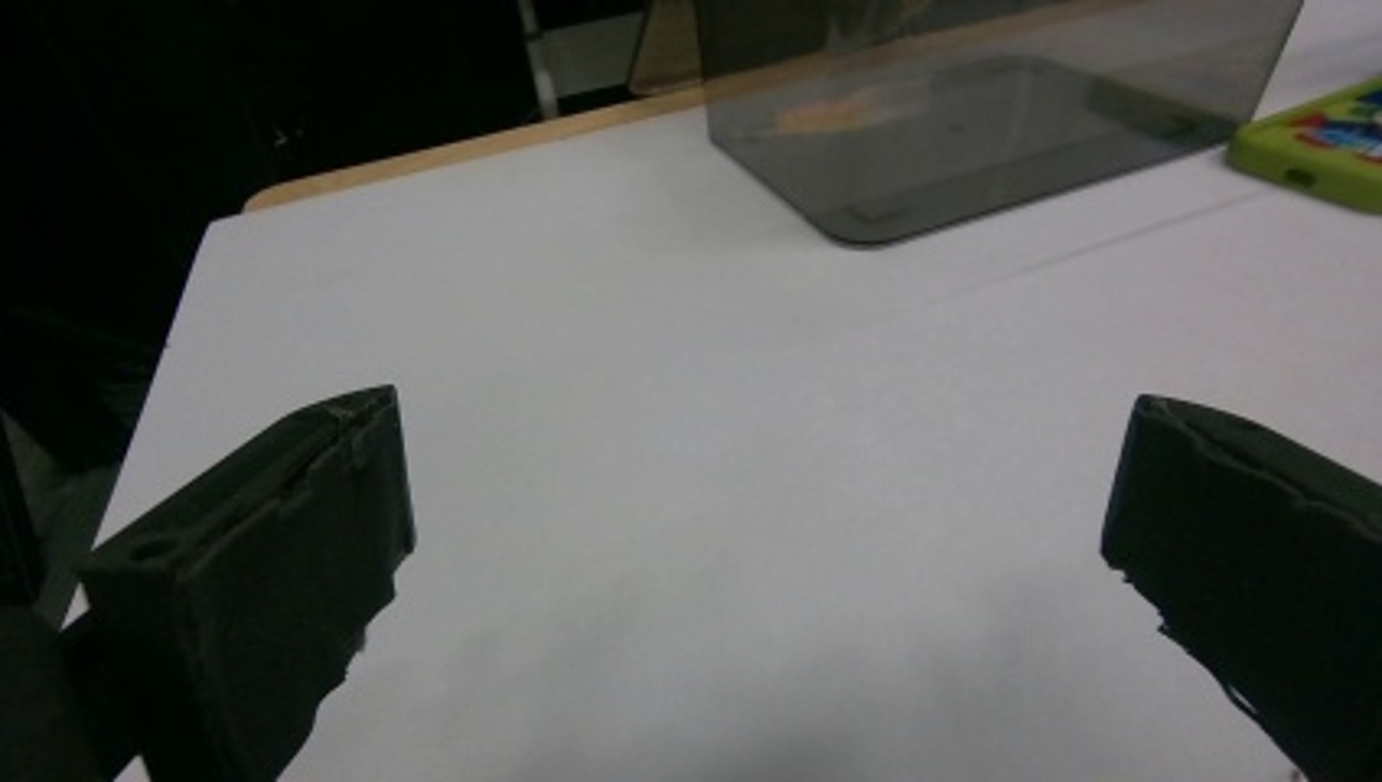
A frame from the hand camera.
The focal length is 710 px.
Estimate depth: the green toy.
0.289 m
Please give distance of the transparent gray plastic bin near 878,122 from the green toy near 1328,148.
0.195 m
